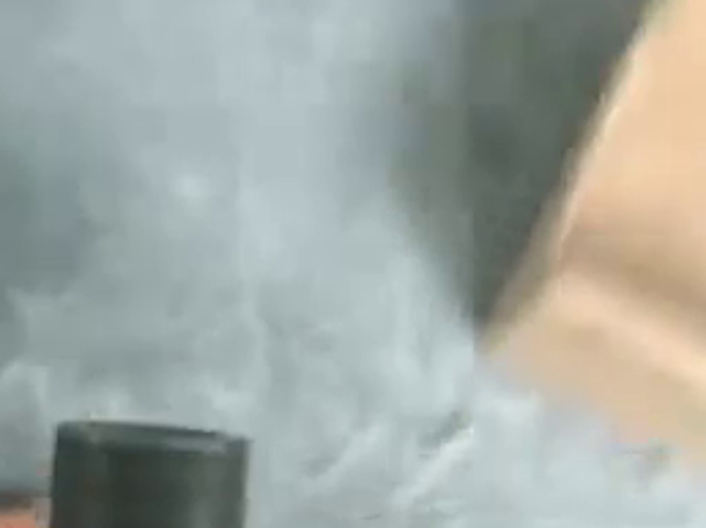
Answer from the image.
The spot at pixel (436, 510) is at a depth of 8.0 in.
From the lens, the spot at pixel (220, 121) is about 8.3 in away.
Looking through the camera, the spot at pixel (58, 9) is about 8.4 in away.
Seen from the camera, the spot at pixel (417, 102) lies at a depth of 8.5 in.
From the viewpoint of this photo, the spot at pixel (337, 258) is 8.2 in away.
